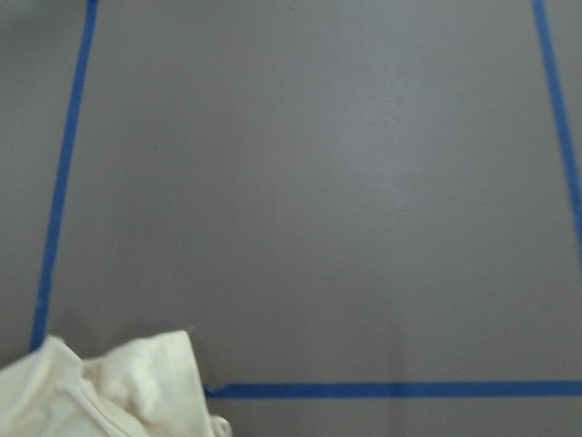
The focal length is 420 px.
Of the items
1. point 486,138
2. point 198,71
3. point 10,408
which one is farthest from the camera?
point 198,71

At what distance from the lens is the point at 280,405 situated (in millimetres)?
295

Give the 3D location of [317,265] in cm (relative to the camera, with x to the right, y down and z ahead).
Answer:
(2.0, 3.7, 32.2)

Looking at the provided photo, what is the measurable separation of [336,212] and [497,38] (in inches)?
8.67

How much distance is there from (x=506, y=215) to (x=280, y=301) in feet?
0.622

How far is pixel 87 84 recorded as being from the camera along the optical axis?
1.225ft

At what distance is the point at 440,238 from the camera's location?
32.7 cm

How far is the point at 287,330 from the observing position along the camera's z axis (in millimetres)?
309

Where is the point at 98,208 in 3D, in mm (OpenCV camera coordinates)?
(-156, -7, 340)

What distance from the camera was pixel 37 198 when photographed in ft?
1.128

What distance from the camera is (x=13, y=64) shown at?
382 mm

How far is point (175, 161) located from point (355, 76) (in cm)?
17.2

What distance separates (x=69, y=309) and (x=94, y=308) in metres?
0.019

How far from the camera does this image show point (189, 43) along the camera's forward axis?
0.383 meters

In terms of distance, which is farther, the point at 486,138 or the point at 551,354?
the point at 486,138

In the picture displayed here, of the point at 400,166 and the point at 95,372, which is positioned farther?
the point at 400,166

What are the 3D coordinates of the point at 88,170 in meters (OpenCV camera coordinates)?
(-0.169, -0.039, 0.350)

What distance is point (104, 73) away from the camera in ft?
1.234

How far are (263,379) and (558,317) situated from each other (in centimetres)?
22.1

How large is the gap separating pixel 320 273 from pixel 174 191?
136 mm

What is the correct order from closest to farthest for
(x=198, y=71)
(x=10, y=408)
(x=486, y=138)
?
1. (x=10, y=408)
2. (x=486, y=138)
3. (x=198, y=71)

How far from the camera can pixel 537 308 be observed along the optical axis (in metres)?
0.310

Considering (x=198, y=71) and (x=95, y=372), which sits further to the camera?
(x=198, y=71)
